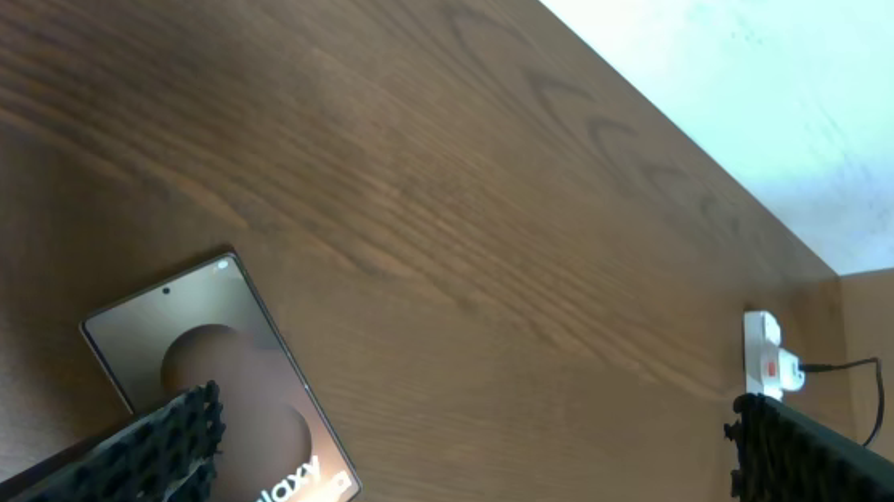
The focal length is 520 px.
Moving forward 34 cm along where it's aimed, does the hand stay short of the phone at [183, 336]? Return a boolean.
False
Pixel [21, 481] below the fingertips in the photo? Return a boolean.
True
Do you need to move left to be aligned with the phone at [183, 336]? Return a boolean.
True
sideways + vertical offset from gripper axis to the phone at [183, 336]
15.8 cm left, 9.1 cm down
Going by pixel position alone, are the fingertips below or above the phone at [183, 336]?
Below
